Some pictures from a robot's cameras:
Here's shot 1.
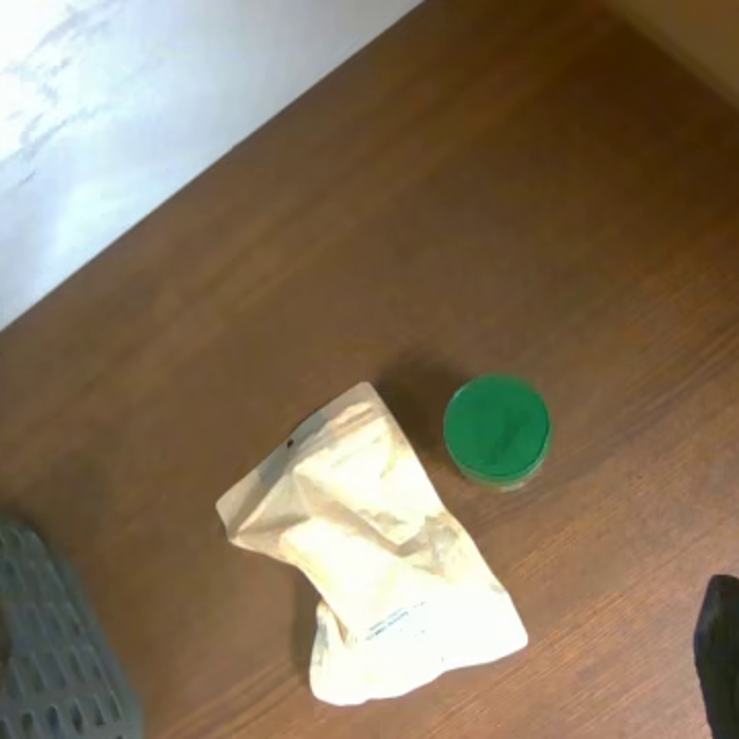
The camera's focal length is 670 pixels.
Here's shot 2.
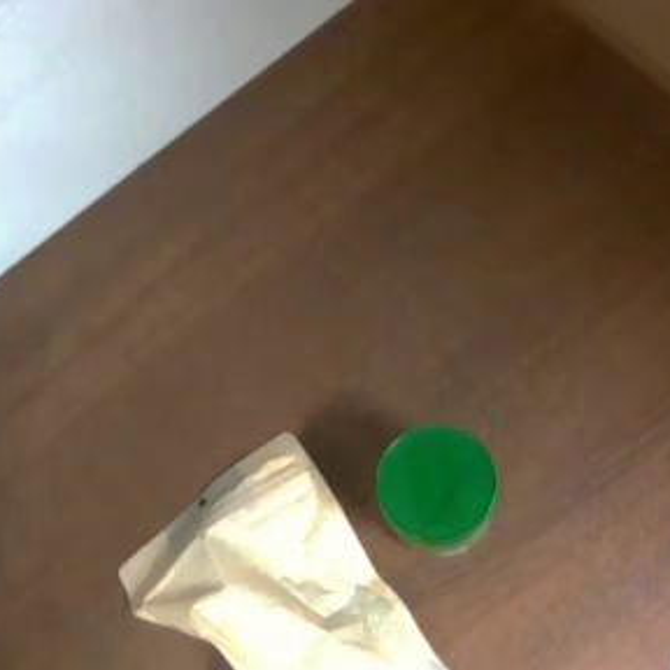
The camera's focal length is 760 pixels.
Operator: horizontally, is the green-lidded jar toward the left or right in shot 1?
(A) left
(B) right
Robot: B
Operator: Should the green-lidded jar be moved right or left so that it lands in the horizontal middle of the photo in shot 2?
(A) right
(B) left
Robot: B
